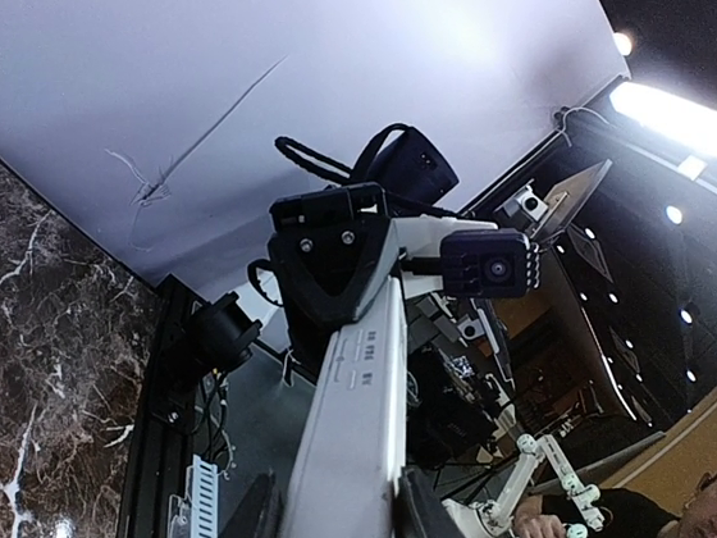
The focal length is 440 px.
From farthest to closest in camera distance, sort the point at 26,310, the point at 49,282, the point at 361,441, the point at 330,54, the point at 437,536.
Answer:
the point at 330,54 → the point at 49,282 → the point at 26,310 → the point at 361,441 → the point at 437,536

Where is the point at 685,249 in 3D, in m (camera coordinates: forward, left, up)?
(3.310, -3.046, 0.161)

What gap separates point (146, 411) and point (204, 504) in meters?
0.13

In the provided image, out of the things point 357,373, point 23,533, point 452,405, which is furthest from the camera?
point 452,405

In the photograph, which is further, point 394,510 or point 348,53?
point 348,53

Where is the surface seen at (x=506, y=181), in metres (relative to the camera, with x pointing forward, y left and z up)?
(0.770, -0.274, 0.160)

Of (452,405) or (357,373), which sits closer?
(357,373)

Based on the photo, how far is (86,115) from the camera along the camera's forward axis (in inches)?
22.01

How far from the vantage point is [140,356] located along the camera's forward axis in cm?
53.3

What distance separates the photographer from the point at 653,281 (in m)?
3.88

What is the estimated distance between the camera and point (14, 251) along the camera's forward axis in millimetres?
434

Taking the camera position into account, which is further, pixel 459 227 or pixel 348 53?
pixel 348 53

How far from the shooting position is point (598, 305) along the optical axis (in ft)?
16.48

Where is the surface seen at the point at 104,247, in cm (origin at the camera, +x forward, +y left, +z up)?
(67.3, 43.9, 3.5)

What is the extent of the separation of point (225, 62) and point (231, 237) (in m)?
0.29

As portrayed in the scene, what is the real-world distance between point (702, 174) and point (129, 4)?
82.2 centimetres

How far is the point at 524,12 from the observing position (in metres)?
0.62

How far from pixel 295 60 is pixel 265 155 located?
0.16m

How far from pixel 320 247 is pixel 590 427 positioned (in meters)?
2.96

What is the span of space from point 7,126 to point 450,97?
2.412 feet

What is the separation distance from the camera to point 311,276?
219 mm

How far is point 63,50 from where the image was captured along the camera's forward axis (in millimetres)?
498

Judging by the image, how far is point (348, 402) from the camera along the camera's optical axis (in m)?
0.12
